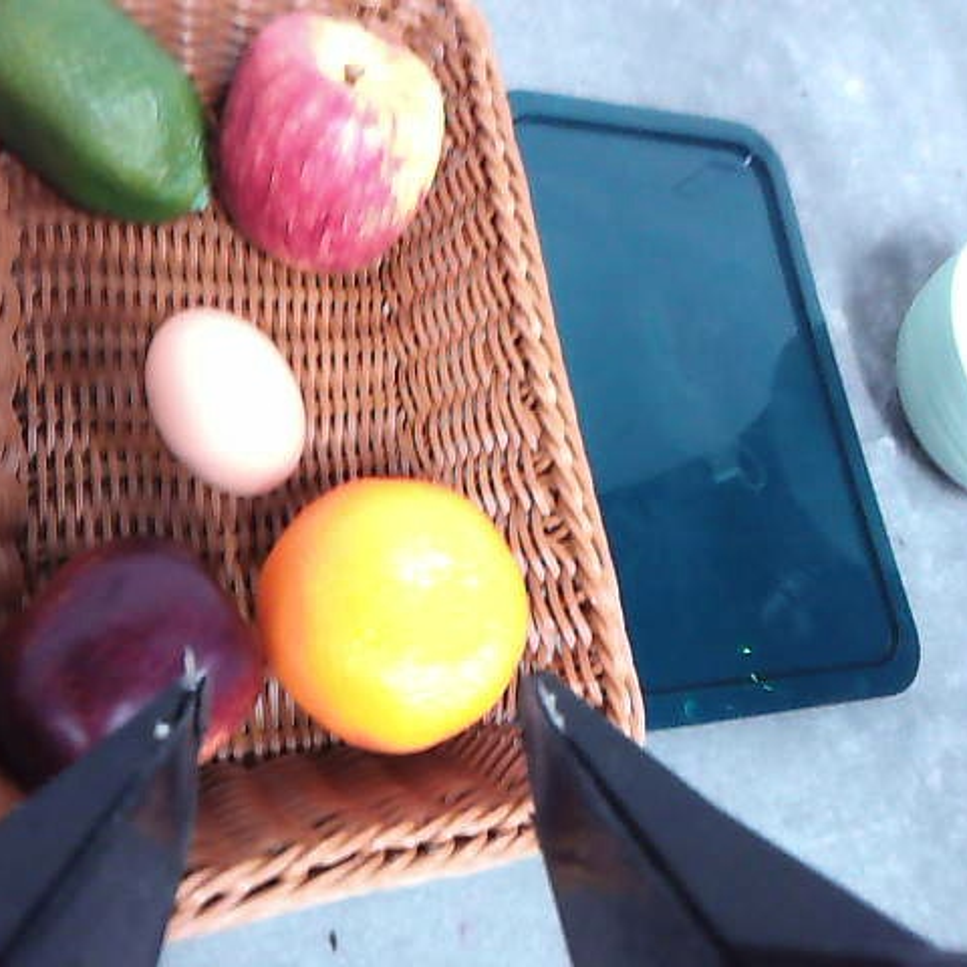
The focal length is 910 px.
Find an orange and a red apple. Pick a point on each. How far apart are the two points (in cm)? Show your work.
Orange: at (391, 585), depth ≈ 24.3 cm
Red apple: at (333, 111), depth ≈ 27.0 cm
Offset in the image plane ≈ 13.7 cm
Depth offset = 27.0 - 24.3 = 2.7 cm
Total distance = sqrt(offset in the image plane^2 + depth offset^2) = sqrt(13.7^2 + 2.7^2) = 14.0 cm
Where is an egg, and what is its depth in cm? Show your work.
Pixel: (224, 401)
Edges: (181, 312), (269, 489)
Size in pixels = sqrt((269 - 181)^2 + (489 - 312)^2) = 198 px
Physical size ≈ 5.9 cm
Distance = focal length * physical size / size in pixels = 910 * 5.9 / 198 = 27.1 cm
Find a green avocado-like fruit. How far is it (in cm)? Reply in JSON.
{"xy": [87, 99], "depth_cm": 26.6}
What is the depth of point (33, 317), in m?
0.29
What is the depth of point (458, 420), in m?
0.31
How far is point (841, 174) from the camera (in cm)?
47.6
